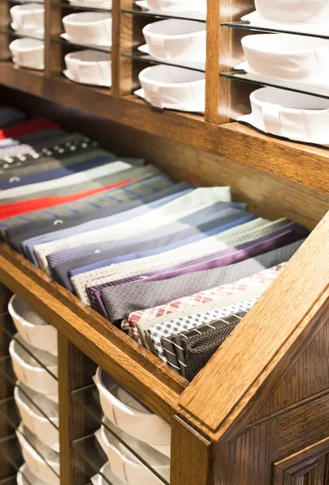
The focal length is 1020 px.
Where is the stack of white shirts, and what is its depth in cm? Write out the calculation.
Pixel: (178, 54)
Edges: (175, 18), (175, 109)
Size in pixels = 109 - 18 = 91 px
Physical size ~ 16.0 cm
Depth = focal length * physical size / size in pixels = 1020 * 16.0 / 91 = 179.3 cm
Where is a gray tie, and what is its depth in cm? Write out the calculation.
Pixel: (187, 283)
Edges: (106, 307), (301, 242)
Size in pixels = sqrt((301 - 106)**2 + (307 - 242)**2) = 206 px
Physical size ~ 35.3 cm
Depth = focal length * physical size / size in pixels = 1020 * 35.3 / 206 = 174.8 cm
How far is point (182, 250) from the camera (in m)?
1.89
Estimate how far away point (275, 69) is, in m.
1.56
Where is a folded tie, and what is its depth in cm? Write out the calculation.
Pixel: (196, 329)
Edges: (165, 354), (255, 299)
Size in pixels = sqrt((255 - 165)**2 + (354 - 299)**2) = 105 px
Physical size ~ 16.6 cm
Depth = focal length * physical size / size in pixels = 1020 * 16.6 / 105 = 161.3 cm
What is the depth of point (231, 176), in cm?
217.5
